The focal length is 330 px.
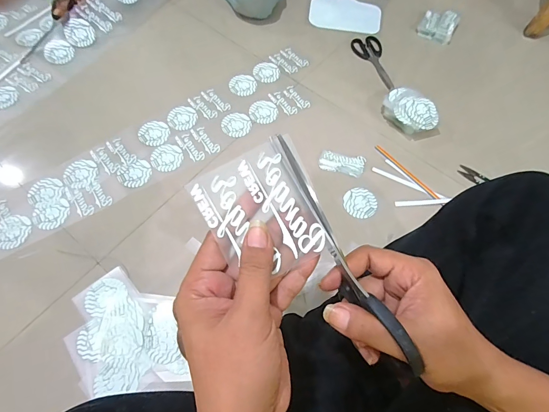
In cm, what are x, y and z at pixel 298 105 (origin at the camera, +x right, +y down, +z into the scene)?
(5.8, -23.7, 77.4)

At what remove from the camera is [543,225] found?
1.140 feet

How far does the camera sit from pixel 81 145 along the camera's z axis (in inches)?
30.13

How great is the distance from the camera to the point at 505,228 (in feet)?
1.155

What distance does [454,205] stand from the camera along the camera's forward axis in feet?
1.376

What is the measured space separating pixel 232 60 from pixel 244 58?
1.35 inches

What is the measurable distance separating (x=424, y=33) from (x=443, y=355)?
0.904 m

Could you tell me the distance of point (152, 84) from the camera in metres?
0.865

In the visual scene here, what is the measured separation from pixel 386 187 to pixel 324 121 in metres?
0.207

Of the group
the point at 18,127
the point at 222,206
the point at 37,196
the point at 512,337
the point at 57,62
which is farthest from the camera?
the point at 57,62

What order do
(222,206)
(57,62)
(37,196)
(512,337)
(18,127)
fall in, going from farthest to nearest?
(57,62) > (18,127) > (37,196) > (512,337) > (222,206)

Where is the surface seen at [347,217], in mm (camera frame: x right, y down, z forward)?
(148, 24, 659)

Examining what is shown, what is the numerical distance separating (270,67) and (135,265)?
56.4 centimetres

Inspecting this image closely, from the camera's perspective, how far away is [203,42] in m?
0.872

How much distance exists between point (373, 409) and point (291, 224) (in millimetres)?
332

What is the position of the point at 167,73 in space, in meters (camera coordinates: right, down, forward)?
(-0.284, -0.353, 0.872)

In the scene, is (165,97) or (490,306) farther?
(165,97)

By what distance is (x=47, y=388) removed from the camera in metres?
0.533

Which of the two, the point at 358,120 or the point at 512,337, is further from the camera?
the point at 358,120

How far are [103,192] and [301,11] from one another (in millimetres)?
712

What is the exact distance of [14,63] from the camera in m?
0.797

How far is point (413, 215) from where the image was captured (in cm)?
65.9

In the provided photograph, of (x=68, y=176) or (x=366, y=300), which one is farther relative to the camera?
(x=68, y=176)
